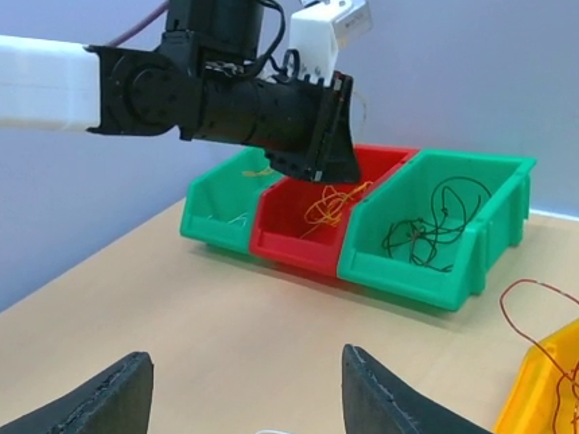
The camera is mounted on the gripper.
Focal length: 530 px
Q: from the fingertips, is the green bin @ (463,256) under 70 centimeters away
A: yes
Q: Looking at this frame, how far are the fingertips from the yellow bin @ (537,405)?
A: 25.5 centimeters
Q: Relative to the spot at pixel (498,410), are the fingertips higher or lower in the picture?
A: higher
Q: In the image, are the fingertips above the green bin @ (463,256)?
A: no
